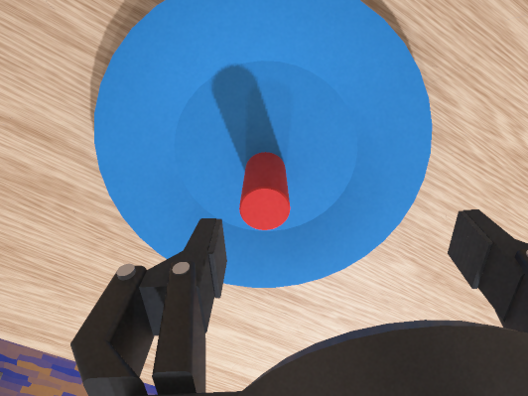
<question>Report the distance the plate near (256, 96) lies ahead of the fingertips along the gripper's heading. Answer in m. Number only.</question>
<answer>0.120</answer>
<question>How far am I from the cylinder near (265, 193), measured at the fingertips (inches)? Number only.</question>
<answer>2.8</answer>
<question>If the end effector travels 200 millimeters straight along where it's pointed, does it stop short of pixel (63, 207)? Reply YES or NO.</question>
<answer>NO</answer>
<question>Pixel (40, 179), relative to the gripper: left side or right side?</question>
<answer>left</answer>
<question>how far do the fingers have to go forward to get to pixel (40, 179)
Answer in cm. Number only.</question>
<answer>11.9</answer>
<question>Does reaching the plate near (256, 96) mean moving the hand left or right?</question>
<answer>left</answer>
